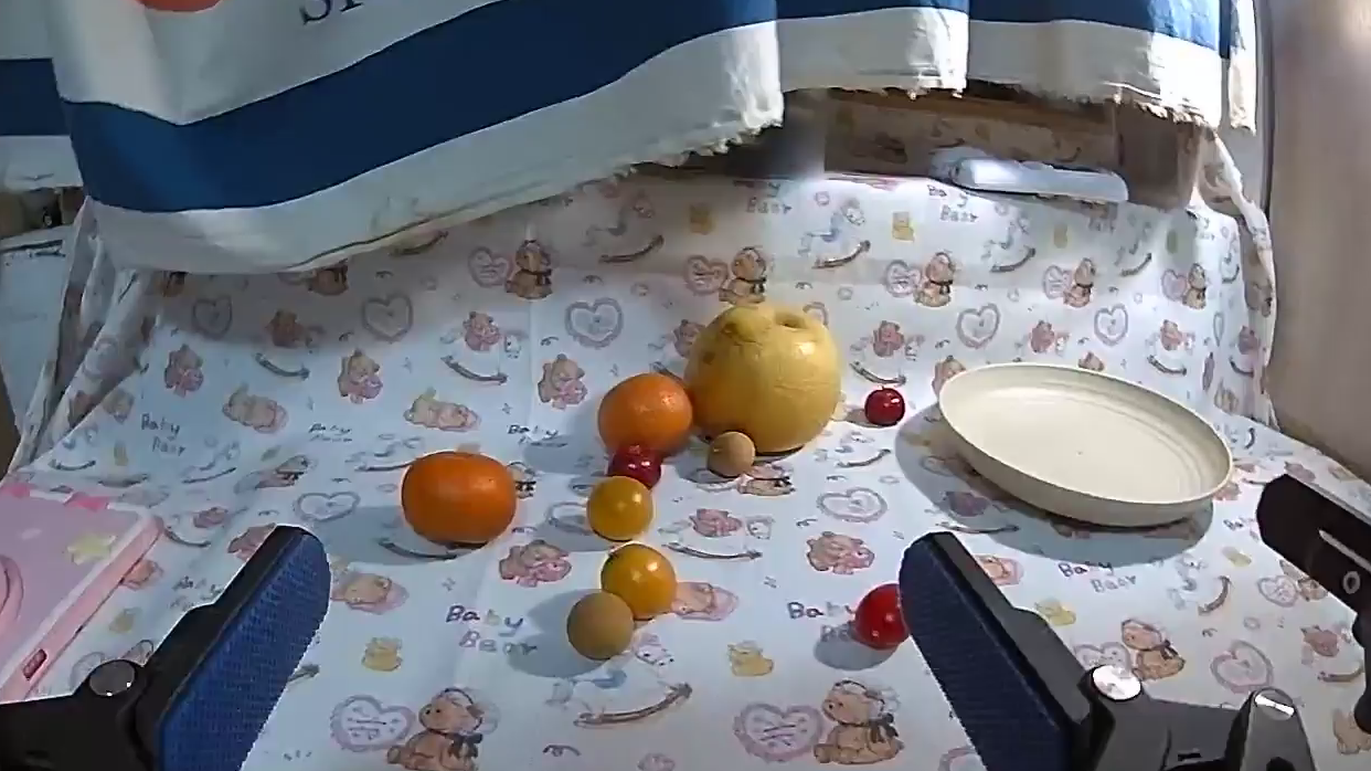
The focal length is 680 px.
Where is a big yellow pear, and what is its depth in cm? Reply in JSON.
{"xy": [763, 373], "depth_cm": 34.2}
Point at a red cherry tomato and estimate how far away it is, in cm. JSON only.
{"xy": [879, 623], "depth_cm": 21.1}
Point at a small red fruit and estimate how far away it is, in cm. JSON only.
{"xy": [627, 458], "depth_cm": 33.2}
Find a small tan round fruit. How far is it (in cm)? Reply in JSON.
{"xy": [603, 623], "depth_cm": 21.7}
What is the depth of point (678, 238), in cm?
40.3
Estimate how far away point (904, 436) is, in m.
0.381
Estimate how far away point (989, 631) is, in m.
0.073
